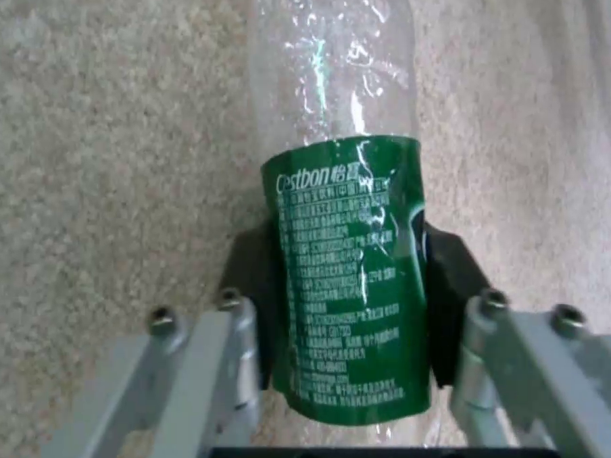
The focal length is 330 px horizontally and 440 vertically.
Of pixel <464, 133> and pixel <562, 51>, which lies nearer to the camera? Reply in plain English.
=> Between pixel <464, 133> and pixel <562, 51>, the one more in the foreground is pixel <464, 133>.
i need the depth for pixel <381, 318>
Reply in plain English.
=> The camera is separated from pixel <381, 318> by 0.091 metres.
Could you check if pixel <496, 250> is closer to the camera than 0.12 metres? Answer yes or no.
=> no
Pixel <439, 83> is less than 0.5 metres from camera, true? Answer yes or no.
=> yes
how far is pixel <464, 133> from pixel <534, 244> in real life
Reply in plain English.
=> Between pixel <534, 244> and pixel <464, 133>, the distance is 0.109 metres.
